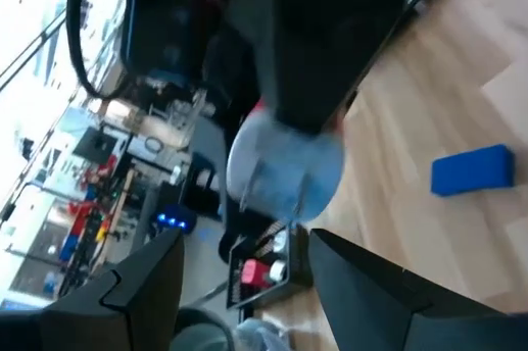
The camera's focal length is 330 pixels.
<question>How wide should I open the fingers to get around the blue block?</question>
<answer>Around 0.035 m</answer>
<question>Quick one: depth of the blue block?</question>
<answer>Around 0.287 m</answer>
